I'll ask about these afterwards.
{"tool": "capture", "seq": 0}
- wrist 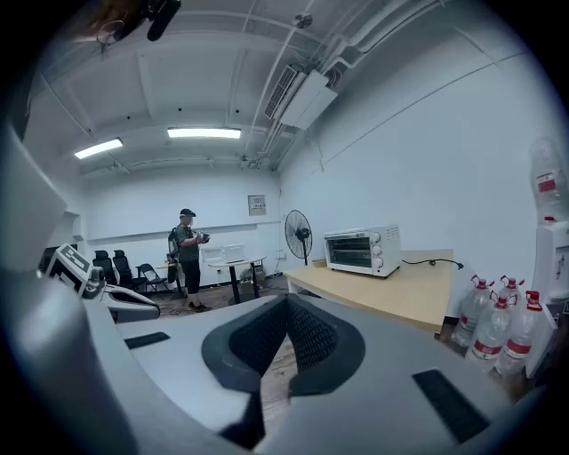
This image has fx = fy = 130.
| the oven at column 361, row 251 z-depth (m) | 0.7 |
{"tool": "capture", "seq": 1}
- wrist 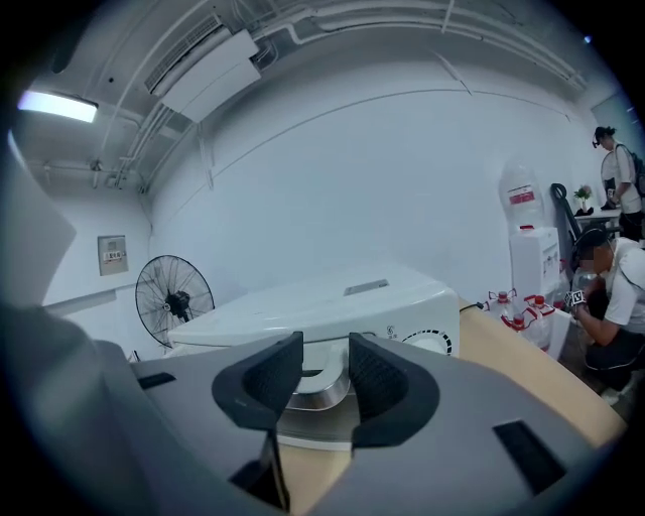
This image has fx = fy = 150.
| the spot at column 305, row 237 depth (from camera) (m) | 1.0 |
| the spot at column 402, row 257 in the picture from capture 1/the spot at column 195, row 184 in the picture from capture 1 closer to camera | spot at column 402, row 257 in the picture from capture 1 |
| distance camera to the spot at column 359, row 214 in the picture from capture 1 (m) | 0.9 |
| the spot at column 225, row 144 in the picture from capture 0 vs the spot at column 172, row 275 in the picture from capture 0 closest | spot at column 172, row 275 in the picture from capture 0 |
